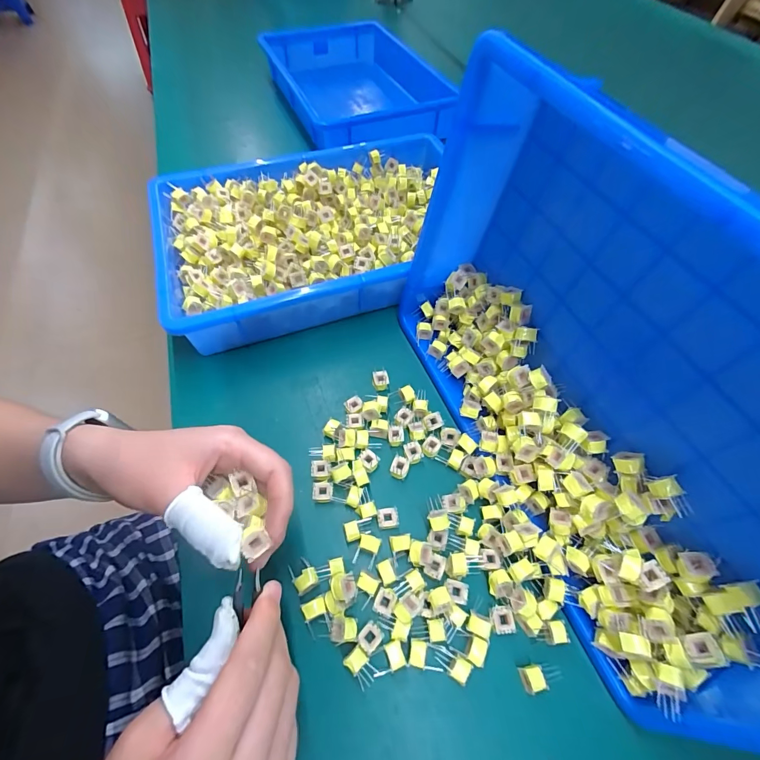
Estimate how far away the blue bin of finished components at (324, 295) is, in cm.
43.8
